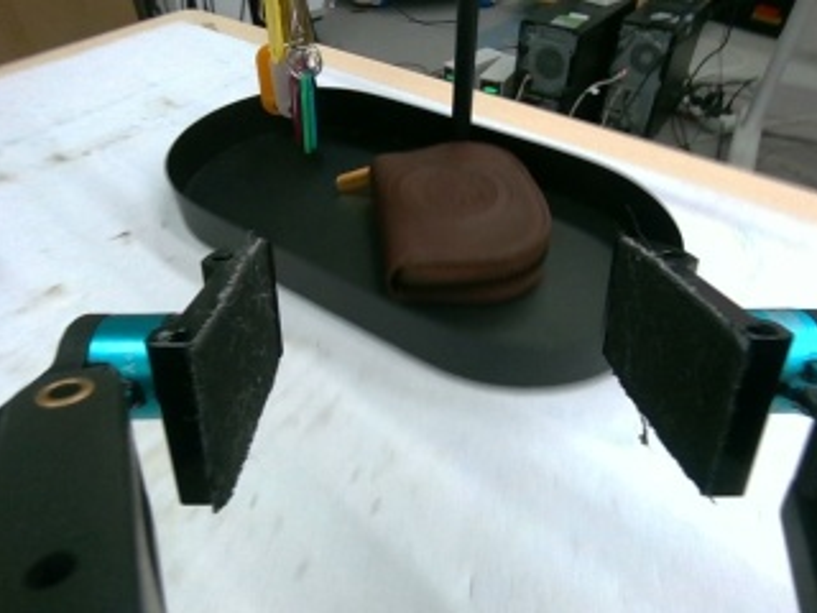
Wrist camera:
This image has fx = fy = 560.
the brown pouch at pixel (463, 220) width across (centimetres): 8
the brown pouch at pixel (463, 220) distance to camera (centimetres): 27
